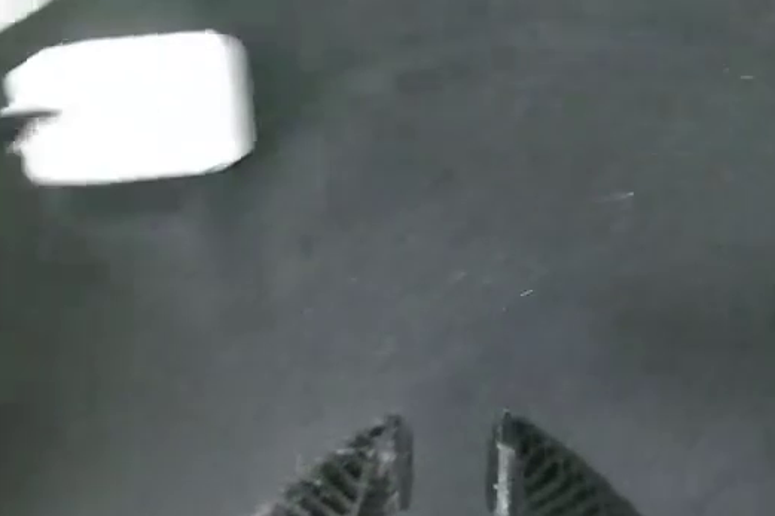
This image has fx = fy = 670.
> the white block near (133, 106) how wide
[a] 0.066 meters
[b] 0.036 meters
b
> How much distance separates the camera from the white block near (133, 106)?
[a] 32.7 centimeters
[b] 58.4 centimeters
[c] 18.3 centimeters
c
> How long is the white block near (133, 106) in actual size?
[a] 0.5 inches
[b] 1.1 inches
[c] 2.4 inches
c
